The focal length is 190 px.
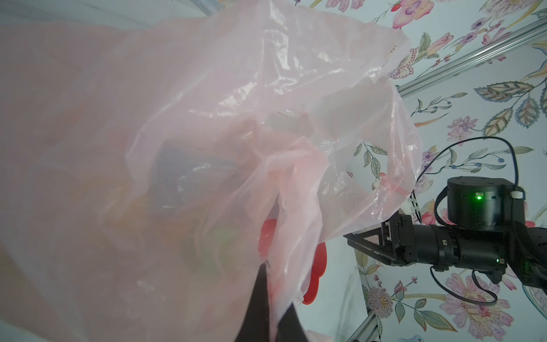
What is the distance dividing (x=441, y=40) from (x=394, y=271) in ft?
2.440

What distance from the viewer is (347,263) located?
642 millimetres

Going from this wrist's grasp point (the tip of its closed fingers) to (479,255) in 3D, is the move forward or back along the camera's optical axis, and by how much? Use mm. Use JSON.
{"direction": "forward", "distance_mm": 159}

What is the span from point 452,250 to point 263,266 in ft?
1.043

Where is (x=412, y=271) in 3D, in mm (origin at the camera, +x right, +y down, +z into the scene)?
(488, 337, 660)

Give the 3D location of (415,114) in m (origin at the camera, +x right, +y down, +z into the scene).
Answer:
(0.568, -0.193, 0.749)

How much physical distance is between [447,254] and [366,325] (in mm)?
514

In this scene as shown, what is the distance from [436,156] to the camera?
0.681 metres

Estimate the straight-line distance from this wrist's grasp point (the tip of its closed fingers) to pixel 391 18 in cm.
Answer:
71.7

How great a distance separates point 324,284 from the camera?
500 millimetres

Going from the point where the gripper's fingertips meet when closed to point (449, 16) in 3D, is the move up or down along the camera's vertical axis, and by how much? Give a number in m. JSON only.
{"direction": "up", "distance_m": 0.454}

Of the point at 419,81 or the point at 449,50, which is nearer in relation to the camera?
the point at 449,50

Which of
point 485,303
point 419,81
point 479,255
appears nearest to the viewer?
point 479,255

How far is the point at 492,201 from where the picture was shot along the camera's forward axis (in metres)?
0.240

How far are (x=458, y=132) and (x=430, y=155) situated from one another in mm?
104

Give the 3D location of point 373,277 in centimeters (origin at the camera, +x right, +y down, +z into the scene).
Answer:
(39.1, 39.4, 72.6)

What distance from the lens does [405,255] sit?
26.7 centimetres

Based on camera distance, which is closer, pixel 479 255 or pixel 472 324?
pixel 479 255

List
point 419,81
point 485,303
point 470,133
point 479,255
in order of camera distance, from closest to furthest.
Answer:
point 479,255
point 485,303
point 470,133
point 419,81

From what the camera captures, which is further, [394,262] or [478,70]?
[478,70]

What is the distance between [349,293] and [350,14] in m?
0.761

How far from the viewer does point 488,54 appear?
2.080 ft

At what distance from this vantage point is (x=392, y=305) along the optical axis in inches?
26.53

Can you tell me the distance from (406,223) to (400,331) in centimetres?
62.1

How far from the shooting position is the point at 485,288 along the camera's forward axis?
1.794ft

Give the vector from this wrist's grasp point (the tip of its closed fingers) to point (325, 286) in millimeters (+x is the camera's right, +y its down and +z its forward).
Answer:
(141, 240, 401)

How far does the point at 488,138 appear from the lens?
608 mm
